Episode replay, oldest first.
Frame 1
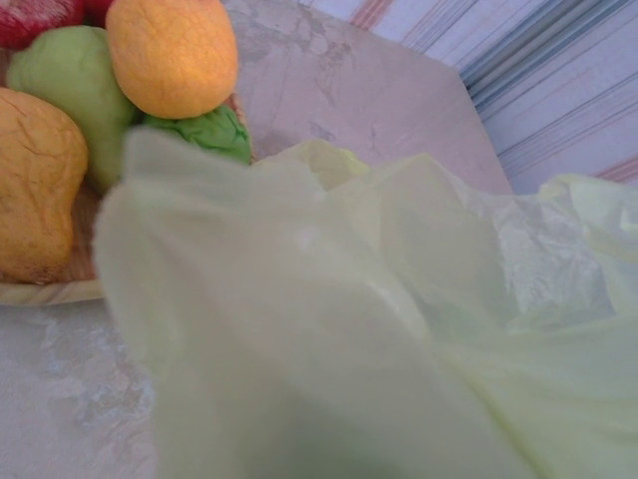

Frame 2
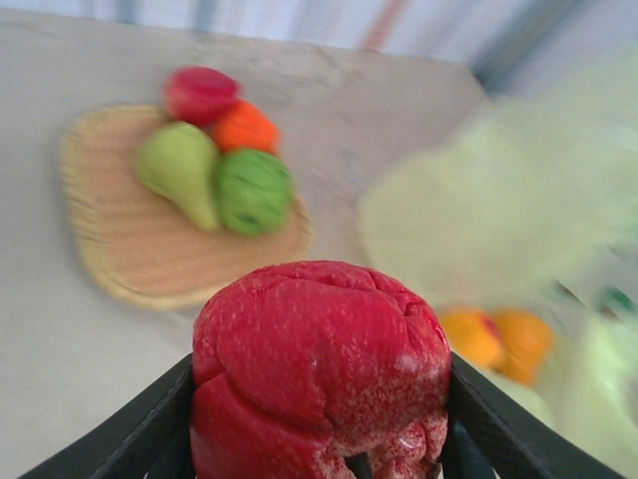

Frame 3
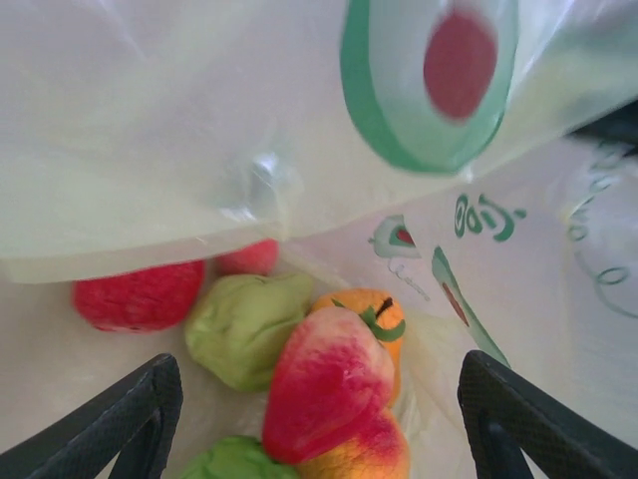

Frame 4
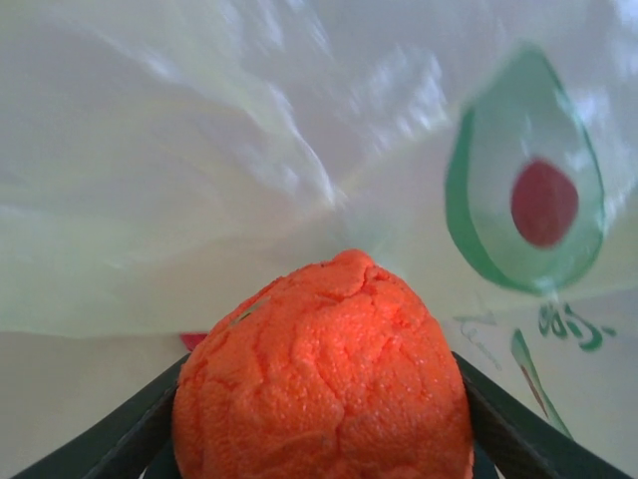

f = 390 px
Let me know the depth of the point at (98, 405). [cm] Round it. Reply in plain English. Close to 21 cm.
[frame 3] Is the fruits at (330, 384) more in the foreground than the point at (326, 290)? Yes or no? Yes
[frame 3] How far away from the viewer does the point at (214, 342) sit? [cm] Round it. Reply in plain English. The depth is 20 cm.
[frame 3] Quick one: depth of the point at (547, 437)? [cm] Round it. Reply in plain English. The camera is 6 cm from the point at (547, 437).
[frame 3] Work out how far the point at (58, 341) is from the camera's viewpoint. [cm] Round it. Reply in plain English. Depth: 21 cm.
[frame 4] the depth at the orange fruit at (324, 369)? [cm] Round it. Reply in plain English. About 6 cm from the camera.
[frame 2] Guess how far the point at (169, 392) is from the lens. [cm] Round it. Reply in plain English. It's about 7 cm away.
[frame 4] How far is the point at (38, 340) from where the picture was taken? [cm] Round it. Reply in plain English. The depth is 21 cm.
